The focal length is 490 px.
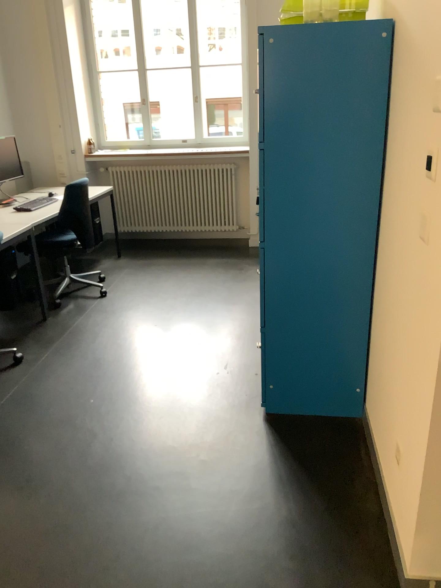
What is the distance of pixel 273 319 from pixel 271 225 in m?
0.45

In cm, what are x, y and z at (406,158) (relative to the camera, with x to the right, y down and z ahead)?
(61, -42, 159)

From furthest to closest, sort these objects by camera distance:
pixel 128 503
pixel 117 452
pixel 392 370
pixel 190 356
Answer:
pixel 190 356 > pixel 117 452 > pixel 128 503 > pixel 392 370

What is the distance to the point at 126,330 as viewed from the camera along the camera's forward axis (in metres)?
3.47

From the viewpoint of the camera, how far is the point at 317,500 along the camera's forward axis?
6.33ft

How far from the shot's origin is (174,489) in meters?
2.02

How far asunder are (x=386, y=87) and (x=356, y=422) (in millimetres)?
1518

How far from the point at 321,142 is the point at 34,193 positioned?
340 cm

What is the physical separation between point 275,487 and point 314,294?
842mm

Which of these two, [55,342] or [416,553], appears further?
[55,342]

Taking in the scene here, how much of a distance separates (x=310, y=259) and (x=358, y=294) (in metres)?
0.27

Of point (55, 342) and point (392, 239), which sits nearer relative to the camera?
point (392, 239)

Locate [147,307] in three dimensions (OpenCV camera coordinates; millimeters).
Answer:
(-567, 158, 3836)

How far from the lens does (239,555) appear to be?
1.71m

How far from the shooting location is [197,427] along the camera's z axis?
7.89 ft

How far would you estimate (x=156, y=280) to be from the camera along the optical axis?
14.5 feet

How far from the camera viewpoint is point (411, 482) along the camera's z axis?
1.49m

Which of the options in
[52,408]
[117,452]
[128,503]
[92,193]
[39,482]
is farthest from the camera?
[92,193]

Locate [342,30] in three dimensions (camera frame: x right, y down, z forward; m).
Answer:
(0.46, -0.96, 1.83)

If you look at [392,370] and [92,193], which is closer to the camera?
[392,370]

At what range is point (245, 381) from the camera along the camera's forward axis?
2.81 meters

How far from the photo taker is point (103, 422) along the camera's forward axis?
8.09ft

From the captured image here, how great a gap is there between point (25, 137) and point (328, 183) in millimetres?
3840
